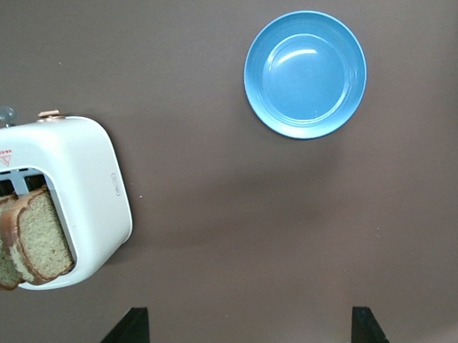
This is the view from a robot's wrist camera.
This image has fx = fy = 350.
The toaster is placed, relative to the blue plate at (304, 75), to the left in this shot.
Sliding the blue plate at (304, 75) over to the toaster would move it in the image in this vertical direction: down.
